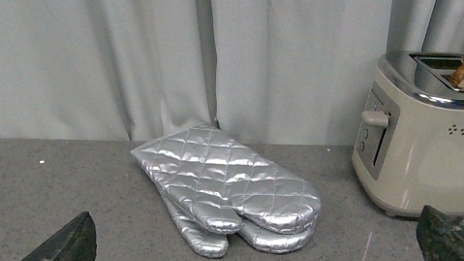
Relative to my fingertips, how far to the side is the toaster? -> Right: 254 mm.
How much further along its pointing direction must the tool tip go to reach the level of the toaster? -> 310 mm.
